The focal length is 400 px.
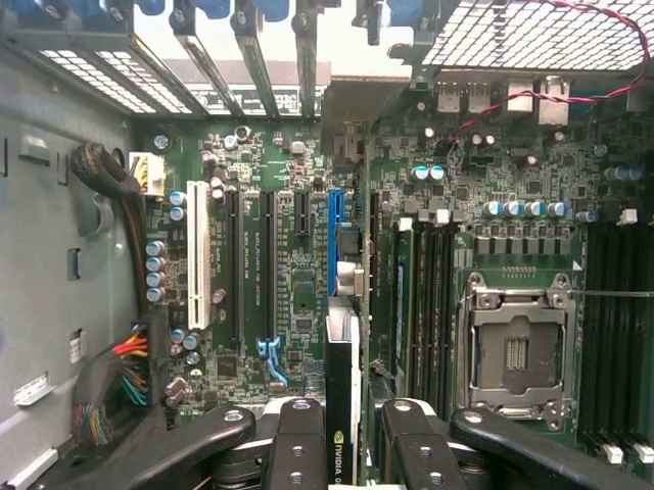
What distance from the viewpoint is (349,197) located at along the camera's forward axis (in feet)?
0.805

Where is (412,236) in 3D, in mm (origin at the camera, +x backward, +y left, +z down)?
(-218, -47, -7)

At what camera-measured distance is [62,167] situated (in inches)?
6.89

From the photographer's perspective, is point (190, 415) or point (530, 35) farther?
point (190, 415)

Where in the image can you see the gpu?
[342,393]

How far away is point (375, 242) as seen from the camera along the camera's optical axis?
0.247m

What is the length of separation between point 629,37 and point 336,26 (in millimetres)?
133

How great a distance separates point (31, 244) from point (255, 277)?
11.7cm

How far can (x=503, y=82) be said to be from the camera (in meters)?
0.221

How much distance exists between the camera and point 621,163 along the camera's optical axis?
0.250m

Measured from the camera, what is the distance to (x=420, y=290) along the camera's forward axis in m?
0.247

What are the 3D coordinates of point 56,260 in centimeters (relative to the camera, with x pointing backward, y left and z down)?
(-17.1, 11.6, 0.5)

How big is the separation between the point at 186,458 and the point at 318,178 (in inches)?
7.19

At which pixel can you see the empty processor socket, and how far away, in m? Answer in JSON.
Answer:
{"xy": [515, 351], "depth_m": 0.253}

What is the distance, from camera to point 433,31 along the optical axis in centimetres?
13.5

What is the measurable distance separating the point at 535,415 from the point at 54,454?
10.35 inches

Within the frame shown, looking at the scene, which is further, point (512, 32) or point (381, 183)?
point (381, 183)

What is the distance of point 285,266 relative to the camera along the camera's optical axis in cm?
24.7

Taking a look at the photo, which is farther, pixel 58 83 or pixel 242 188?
pixel 242 188
